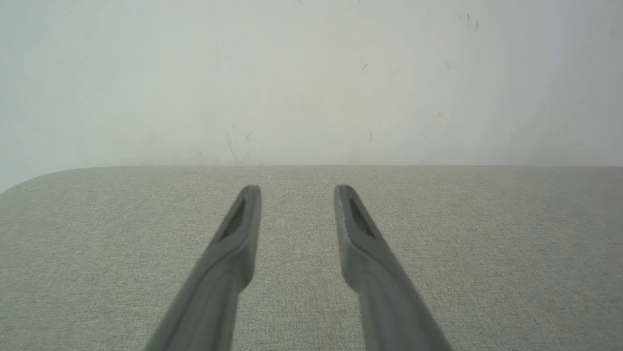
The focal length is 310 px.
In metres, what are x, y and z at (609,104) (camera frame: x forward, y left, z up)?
(0.578, -0.571, 0.135)

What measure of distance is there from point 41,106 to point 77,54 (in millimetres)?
131

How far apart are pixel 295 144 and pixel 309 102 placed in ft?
0.290

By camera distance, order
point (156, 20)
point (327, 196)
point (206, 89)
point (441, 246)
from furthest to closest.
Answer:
point (206, 89)
point (156, 20)
point (327, 196)
point (441, 246)

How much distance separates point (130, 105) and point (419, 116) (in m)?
0.518

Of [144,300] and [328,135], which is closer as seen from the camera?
[144,300]

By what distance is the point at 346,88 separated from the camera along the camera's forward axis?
1.765ft

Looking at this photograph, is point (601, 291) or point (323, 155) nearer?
point (601, 291)

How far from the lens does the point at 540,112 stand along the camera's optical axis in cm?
58.1

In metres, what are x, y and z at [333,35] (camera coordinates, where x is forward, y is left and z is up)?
(0.487, -0.035, 0.224)

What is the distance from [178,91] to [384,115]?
1.200ft

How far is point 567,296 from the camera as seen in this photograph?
24.9cm

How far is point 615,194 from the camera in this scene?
1.240 feet

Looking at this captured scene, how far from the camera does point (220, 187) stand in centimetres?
39.3

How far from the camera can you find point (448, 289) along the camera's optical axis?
25.4cm

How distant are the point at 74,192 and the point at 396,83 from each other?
500 millimetres

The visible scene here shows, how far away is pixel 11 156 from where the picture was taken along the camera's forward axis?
58.5cm

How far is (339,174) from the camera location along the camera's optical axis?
42.7 cm

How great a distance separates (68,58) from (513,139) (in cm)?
81.3

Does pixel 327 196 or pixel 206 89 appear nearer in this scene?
pixel 327 196

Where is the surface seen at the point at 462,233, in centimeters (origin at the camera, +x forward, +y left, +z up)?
(31.3, -14.7, -5.6)

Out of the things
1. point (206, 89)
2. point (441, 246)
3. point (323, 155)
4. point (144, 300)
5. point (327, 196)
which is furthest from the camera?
point (323, 155)

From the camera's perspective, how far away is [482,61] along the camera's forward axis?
1.712 ft
